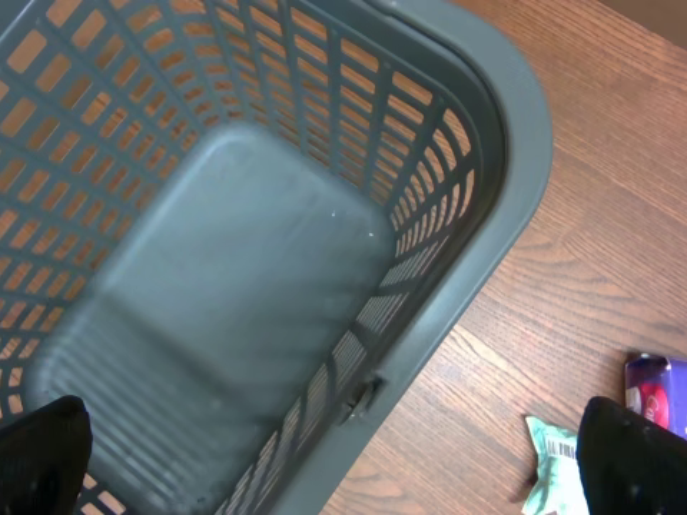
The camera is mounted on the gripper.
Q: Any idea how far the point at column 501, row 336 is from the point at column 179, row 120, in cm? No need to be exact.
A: Best guess: 37 centimetres.
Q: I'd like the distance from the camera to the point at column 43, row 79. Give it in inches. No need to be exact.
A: About 12 inches.
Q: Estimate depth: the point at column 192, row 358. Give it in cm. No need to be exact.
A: The point at column 192, row 358 sits about 45 centimetres away.
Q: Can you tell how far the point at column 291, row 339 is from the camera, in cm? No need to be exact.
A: Maybe 45 centimetres.
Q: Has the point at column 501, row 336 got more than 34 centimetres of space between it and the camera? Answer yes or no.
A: Yes
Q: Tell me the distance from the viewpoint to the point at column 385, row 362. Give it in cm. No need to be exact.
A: The point at column 385, row 362 sits about 19 centimetres away.
